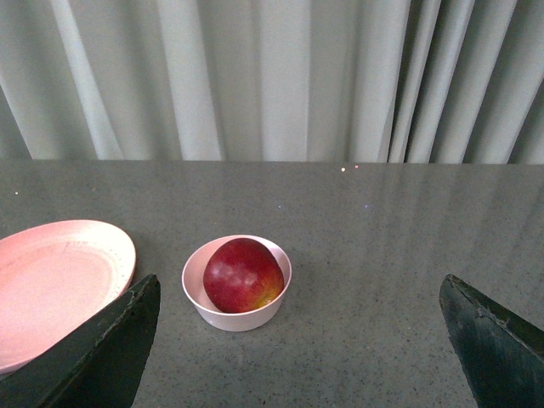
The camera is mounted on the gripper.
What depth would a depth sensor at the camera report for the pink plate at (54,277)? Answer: 16.9 in
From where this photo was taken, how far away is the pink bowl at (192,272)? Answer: 15.6 in
